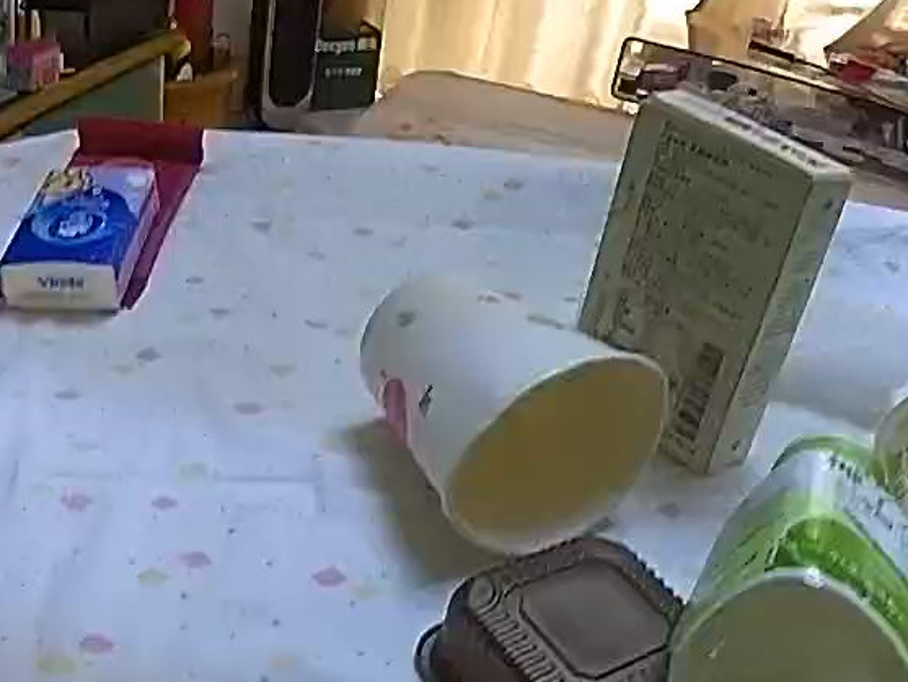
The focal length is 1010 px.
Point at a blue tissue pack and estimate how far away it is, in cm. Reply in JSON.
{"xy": [69, 234], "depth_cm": 36.4}
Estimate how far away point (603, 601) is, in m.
0.27
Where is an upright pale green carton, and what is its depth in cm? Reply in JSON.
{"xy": [716, 271], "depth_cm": 33.4}
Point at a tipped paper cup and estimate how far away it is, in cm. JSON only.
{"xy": [511, 428], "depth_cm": 28.4}
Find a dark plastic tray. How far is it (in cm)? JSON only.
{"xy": [558, 666], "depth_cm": 24.8}
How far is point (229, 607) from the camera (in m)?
0.27
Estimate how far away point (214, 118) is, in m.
2.18
